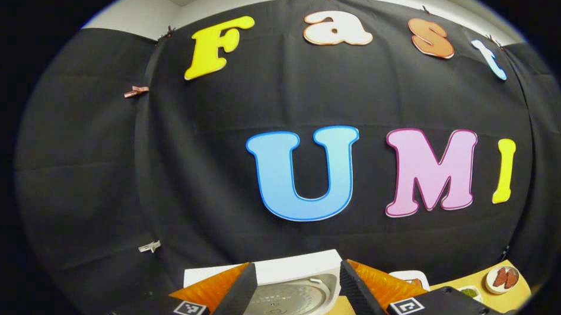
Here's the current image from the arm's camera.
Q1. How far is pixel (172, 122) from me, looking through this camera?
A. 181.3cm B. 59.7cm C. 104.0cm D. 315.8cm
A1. B

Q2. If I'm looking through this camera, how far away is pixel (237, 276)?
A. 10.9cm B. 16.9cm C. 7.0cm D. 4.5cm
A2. A

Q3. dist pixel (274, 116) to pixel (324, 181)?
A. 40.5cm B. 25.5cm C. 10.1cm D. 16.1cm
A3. B

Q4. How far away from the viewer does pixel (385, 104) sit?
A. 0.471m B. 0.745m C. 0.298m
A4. A

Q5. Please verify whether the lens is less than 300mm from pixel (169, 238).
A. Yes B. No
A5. B

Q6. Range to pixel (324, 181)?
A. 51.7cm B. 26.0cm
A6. A

